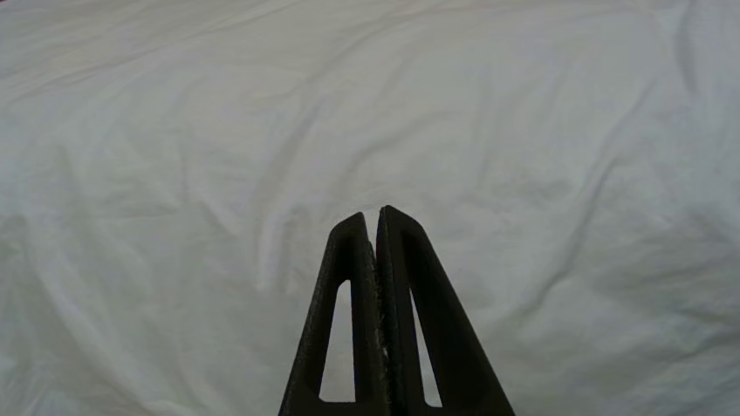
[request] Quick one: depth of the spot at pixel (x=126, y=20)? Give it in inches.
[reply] 29.2in.
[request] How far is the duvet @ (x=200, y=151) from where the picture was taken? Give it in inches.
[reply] 18.3in.
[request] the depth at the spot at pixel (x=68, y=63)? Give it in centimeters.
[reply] 60.6cm.
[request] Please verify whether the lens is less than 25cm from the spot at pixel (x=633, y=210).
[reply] No.
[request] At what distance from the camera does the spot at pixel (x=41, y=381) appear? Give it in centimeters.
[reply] 51.1cm.
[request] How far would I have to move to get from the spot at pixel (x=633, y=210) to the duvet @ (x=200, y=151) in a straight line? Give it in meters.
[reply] 0.335m.
